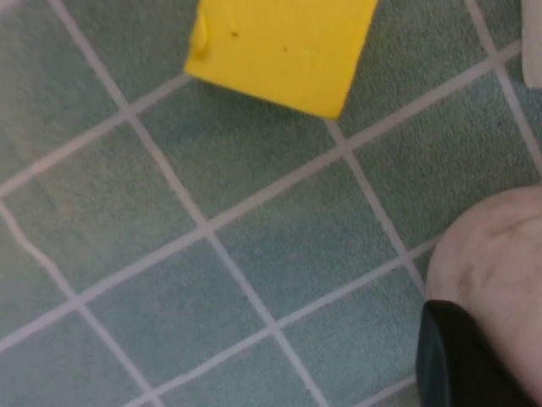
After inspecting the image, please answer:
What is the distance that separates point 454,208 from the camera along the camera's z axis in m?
0.156

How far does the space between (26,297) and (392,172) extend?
0.392ft

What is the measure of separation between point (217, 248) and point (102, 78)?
59 mm

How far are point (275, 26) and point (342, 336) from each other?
10.1 cm

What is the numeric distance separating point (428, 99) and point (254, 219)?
2.42 inches

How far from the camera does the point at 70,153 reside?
15.1 cm

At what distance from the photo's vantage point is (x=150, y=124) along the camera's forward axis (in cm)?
14.9

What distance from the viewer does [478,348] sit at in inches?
3.57

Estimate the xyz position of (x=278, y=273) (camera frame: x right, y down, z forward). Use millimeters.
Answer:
(1, 20, 161)

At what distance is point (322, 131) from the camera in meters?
0.150

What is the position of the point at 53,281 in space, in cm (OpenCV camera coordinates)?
(-6.8, 2.3, 16.2)

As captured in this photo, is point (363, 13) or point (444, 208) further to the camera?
point (444, 208)

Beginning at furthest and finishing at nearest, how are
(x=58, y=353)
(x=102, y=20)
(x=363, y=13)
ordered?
(x=58, y=353) > (x=102, y=20) > (x=363, y=13)

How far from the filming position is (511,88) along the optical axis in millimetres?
148

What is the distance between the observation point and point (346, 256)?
0.160 m

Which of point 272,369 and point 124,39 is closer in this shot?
point 124,39

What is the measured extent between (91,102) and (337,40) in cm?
7.6

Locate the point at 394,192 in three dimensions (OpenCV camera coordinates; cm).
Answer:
(3.6, -0.5, 15.5)

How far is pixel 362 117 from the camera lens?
149mm

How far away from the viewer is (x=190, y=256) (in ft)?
0.524

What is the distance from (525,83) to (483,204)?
36mm

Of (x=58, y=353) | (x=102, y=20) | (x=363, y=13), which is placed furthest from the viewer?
(x=58, y=353)

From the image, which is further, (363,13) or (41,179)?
(41,179)
